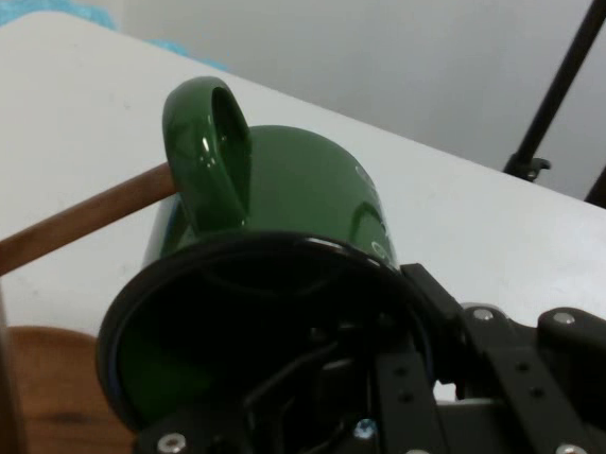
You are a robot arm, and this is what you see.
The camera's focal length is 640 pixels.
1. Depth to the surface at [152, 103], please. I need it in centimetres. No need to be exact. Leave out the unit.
52
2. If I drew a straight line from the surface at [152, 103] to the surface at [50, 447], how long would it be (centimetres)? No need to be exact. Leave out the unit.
31
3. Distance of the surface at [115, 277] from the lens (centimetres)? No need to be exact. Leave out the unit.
38
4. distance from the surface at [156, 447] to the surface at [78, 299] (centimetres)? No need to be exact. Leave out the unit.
27
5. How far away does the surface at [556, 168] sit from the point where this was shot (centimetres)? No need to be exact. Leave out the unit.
98
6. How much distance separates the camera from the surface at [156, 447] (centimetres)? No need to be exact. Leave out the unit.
11
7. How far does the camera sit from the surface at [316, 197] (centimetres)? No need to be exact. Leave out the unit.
16
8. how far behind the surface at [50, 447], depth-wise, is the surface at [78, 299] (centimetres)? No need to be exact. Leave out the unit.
7
